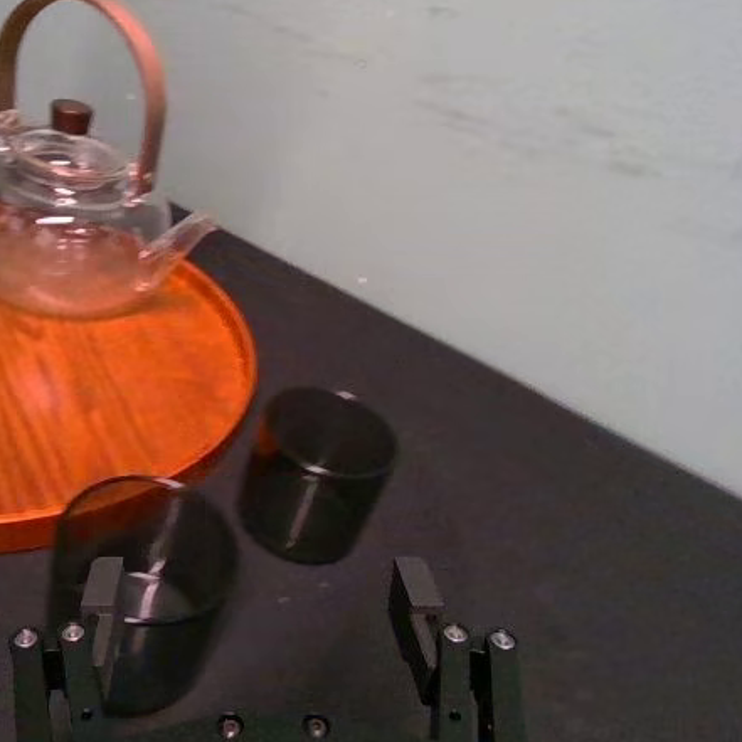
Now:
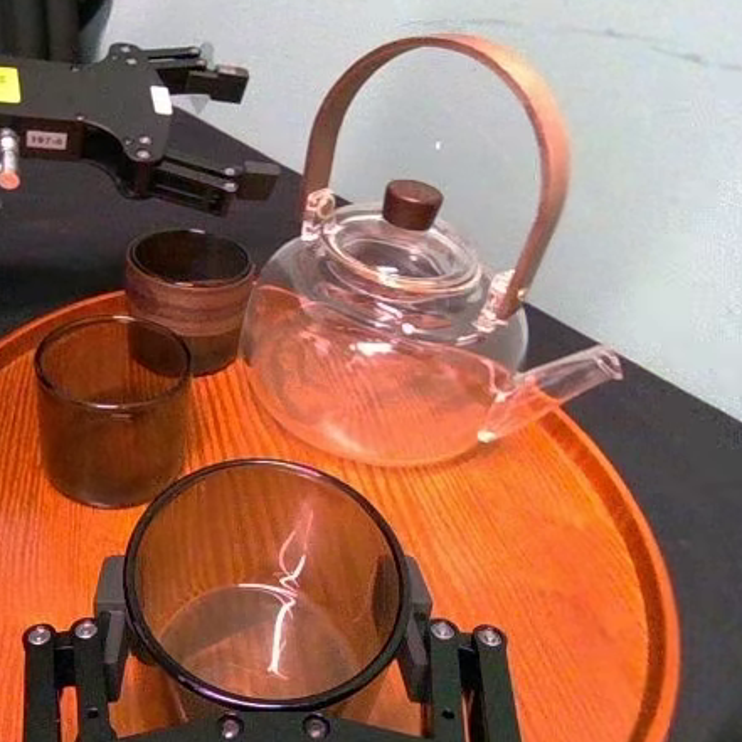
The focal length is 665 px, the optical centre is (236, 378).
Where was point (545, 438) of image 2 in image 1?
[197, 297]
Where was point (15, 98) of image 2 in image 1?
out of view
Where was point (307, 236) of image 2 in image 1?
[1, 148]
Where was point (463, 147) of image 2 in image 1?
hidden
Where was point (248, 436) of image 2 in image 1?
out of view
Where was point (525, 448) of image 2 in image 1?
[181, 304]
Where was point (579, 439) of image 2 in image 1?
[215, 293]
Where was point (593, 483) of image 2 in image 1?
[224, 321]
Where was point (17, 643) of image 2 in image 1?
out of view
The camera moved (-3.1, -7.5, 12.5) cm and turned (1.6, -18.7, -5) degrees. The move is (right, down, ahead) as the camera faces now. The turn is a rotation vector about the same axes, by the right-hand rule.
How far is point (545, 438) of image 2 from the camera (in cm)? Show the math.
In image 1: (197, 297)
Lens distortion: small
Without the rotation = (197, 297) rotated by (-1.6, 18.7, 5) degrees = (425, 320)
Disparity in x = 425 − 545 = -120 px
Pixels from centre = 425 − 236 = 189 px
Depth = (focal length × move right − pixels from centre × move ahead) / disparity = (665 × (-3.1) − 189 × 12.5) / (-120) = (-2061.5 − 2362.5) / (-120) = -4424 / (-120) = 36.9 cm
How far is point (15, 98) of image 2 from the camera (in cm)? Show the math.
In image 1: out of view, so can't triangulate
Estimated depth ≈ 30.1 cm
